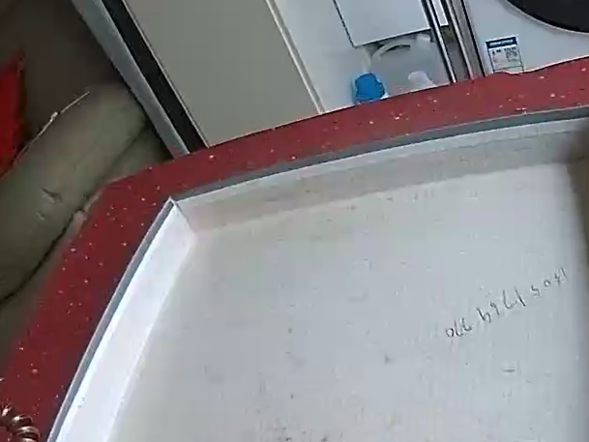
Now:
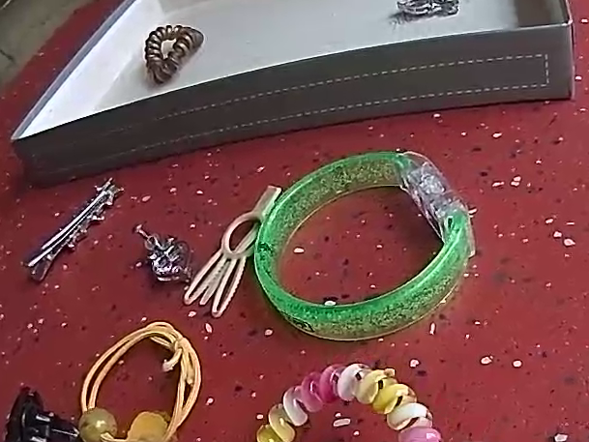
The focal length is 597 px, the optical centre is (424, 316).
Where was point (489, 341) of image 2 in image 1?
out of view
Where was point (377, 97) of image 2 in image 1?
out of view
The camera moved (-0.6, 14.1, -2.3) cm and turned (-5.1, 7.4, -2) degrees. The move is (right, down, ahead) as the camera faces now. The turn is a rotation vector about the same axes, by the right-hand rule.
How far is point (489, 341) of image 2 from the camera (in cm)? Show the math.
Match in image 1: out of view, so can't triangulate
Depth ≈ 17.7 cm
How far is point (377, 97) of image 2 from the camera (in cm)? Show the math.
Match in image 1: out of view, so can't triangulate
Depth ≈ 24.2 cm
